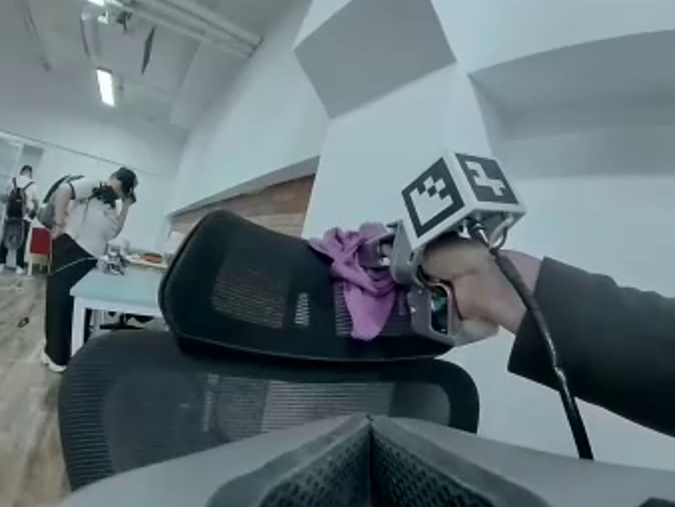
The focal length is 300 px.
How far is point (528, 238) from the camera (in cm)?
52.6
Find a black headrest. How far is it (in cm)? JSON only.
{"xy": [244, 288], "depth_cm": 30.4}
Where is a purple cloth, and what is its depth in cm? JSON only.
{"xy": [370, 288], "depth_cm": 35.5}
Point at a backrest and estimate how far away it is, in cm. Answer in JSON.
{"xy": [138, 402], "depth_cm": 24.8}
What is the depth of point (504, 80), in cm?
47.7
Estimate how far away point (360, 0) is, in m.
0.485
